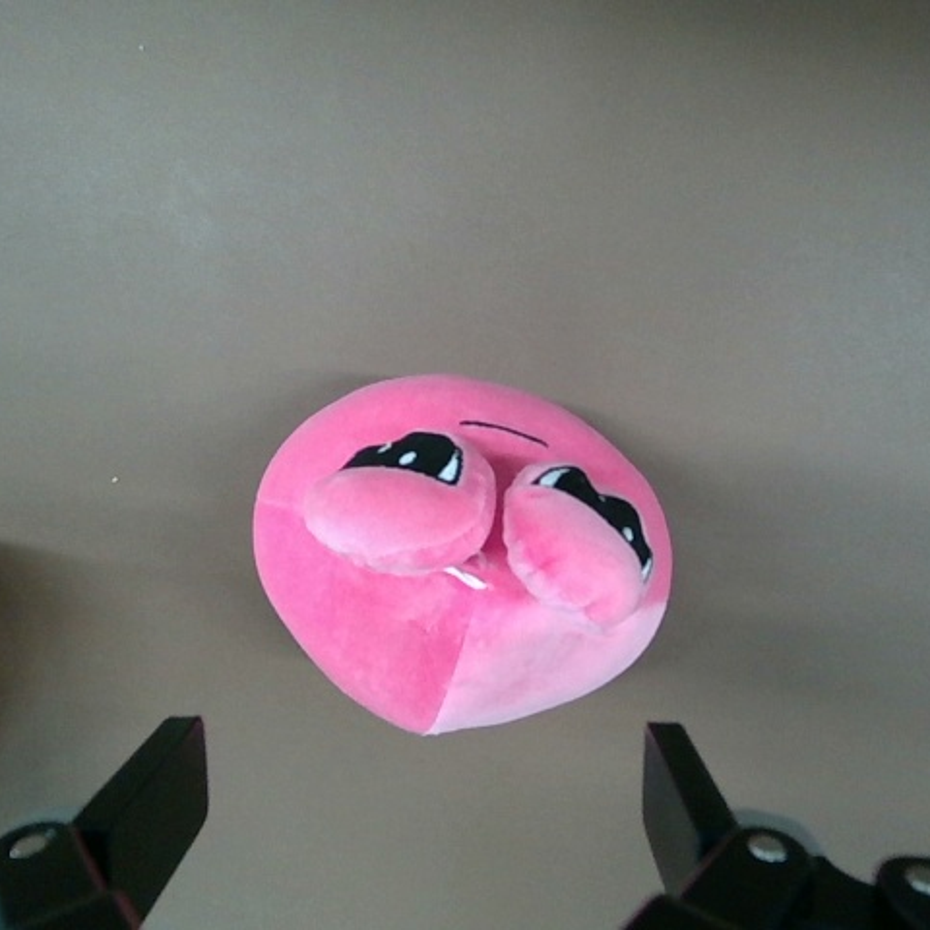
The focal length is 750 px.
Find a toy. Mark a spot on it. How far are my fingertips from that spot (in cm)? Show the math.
Where the fingertips would meet: at (434, 741), depth ≈ 16.4 cm
Toy: at (464, 553), depth ≈ 22.3 cm
Forward = object depth - fingertip depth = 22.3 - 16.4 = 5.9 cm
Right of the fingertips ≈ 0.5 cm
Down from the fingertips ≈ -3.5 cm
Distance = sqrt(forward^2 + right^2 + down^2) = sqrt(5.9^2 + 0.5^2 + (-3.5)^2) = 6.9 cm
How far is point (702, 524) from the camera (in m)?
0.400
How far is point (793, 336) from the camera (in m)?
0.380
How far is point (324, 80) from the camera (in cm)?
36.3
